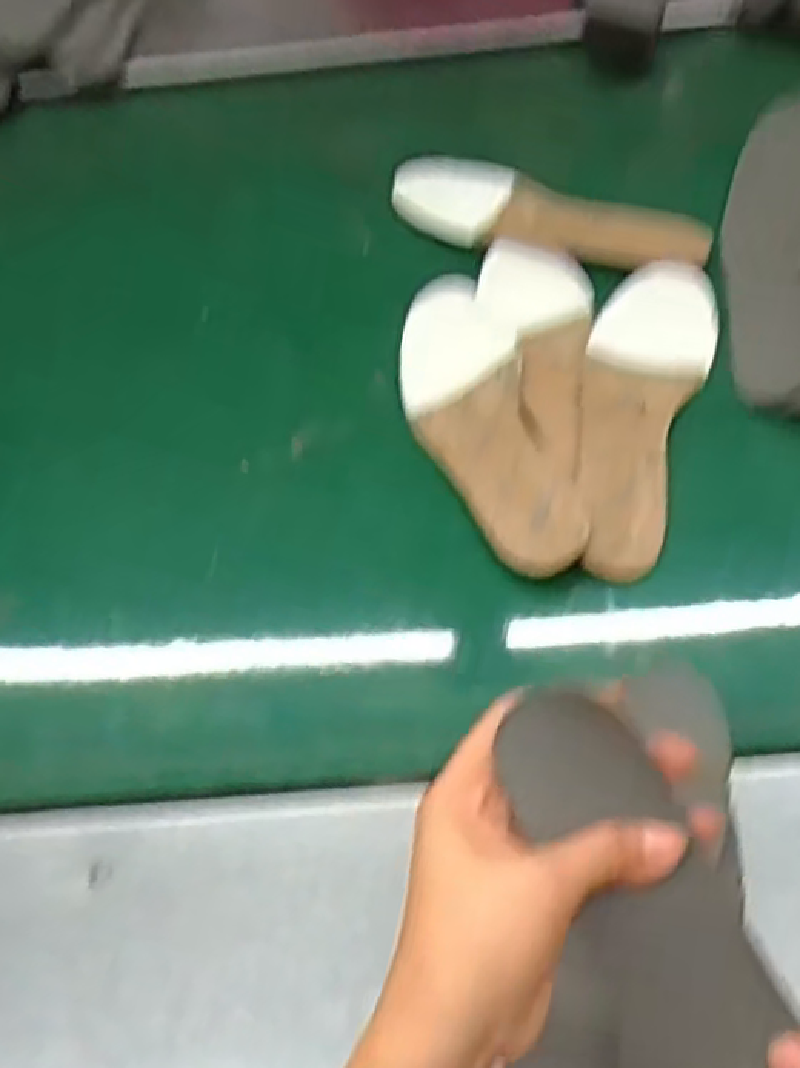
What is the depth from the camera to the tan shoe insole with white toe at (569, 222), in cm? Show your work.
Edge pixels: (391, 192), (713, 244)
Physical span across the view ≈ 24.7 cm
Apparent span = √((713 - 391)² + (244 - 192)²) = 326 px
Focal length ≈ 1080 px
Distance from the camera = focal length × physical span / apparent span = 1080 × 24.7 / 326 = 81.8 cm
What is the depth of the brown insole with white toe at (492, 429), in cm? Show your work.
Edge pixels: (425, 286), (547, 578)
Physical span across the view ≈ 20.4 cm
Apparent span = √((547 - 425)² + (578 - 286)²) = 316 px
Distance from the camera = focal length × physical span / apparent span = 1080 × 20.4 / 316 = 69.7 cm
